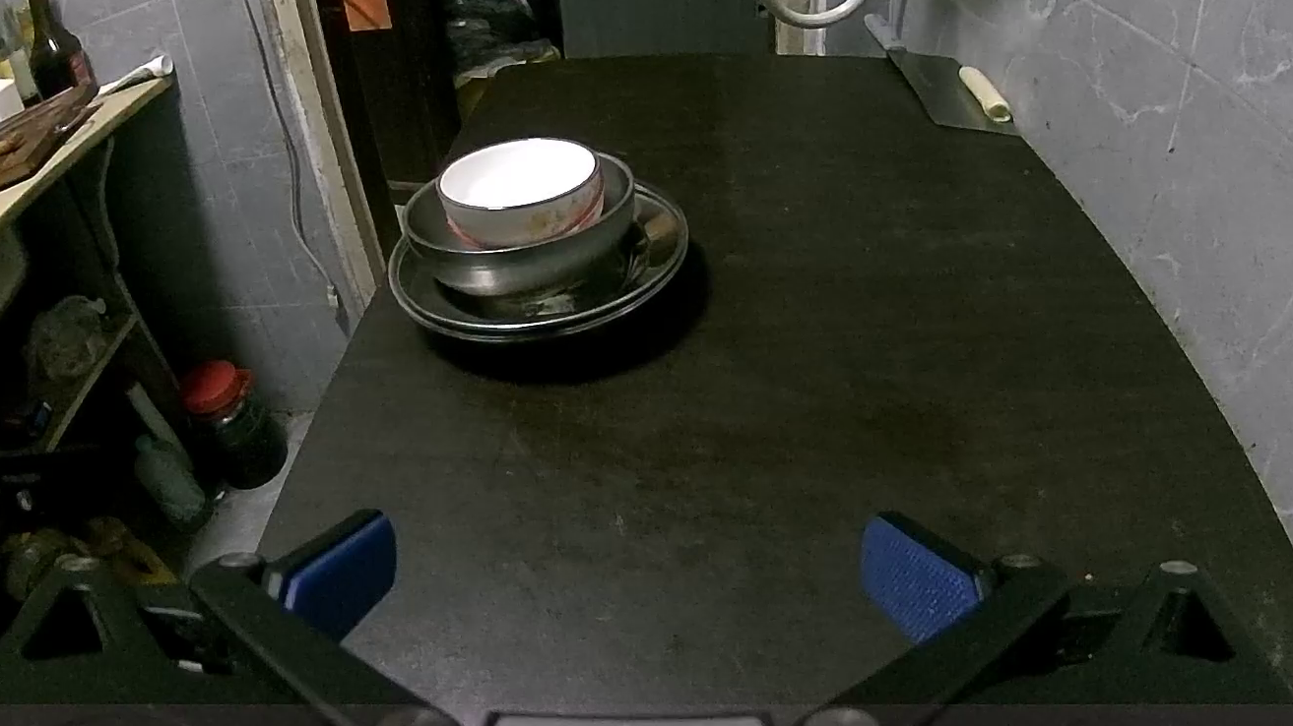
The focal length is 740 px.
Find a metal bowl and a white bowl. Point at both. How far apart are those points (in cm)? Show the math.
Metal bowl: at (550, 264), depth ≈ 36.0 cm
White bowl: at (534, 188), depth ≈ 37.3 cm
Gap in the image plane ≈ 4.2 cm
Depth gap = 37.3 − 36.0 = 1.3 cm
Straight-line distance = √(gap in the image plane² + depth gap²) = √(4.2² + 1.3²) = 4.4 cm
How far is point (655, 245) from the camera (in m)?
0.40
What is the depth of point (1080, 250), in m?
0.42
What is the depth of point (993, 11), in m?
0.58
